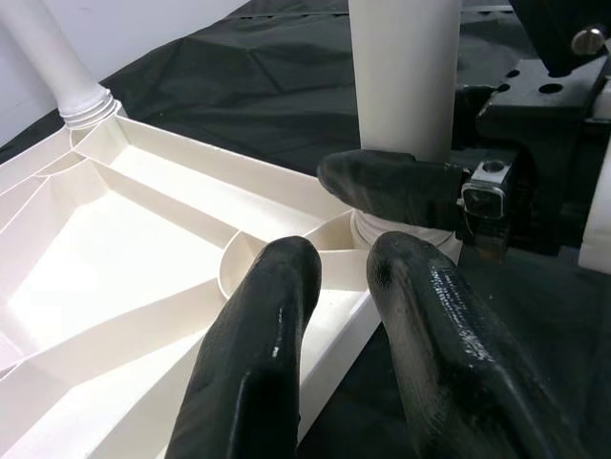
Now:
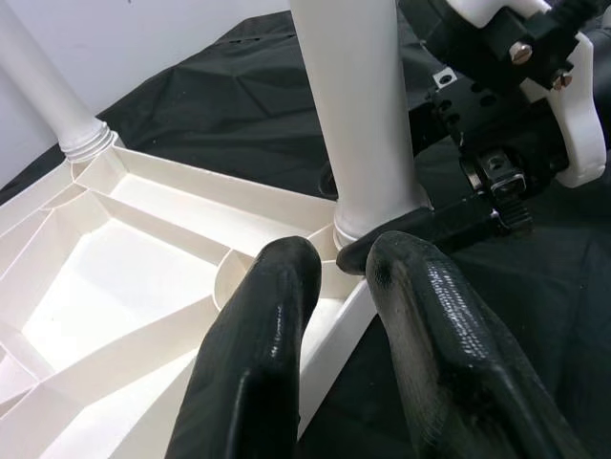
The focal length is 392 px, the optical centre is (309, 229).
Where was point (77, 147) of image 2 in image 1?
[78, 114]
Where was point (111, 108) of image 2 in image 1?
[114, 75]
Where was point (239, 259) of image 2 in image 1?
[246, 242]
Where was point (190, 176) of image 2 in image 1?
[197, 150]
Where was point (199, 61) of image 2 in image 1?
[209, 34]
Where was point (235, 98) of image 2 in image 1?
[247, 74]
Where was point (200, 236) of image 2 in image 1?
[204, 215]
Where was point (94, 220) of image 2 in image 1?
[91, 191]
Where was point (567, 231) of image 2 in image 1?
hidden
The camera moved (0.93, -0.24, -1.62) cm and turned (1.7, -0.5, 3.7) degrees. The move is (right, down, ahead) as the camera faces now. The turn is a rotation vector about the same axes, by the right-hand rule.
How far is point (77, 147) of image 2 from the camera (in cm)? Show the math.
In image 1: (78, 114)
Lens distortion: small
With the camera's turn undone = (78, 114) rotated by (-1.7, 0.5, -3.7) degrees = (78, 142)
Parallax in y = 142 − 147 = -5 px, too small to triangulate
Depth by eye ≈ 34.4 cm
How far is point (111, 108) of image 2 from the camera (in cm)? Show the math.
In image 1: (114, 75)
Lens distortion: small
With the camera's turn undone = (114, 75) rotated by (-1.7, 0.5, -3.7) degrees = (111, 101)
Parallax in y = 101 − 108 = -7 px, too small to triangulate
Depth by eye ≈ 47.7 cm
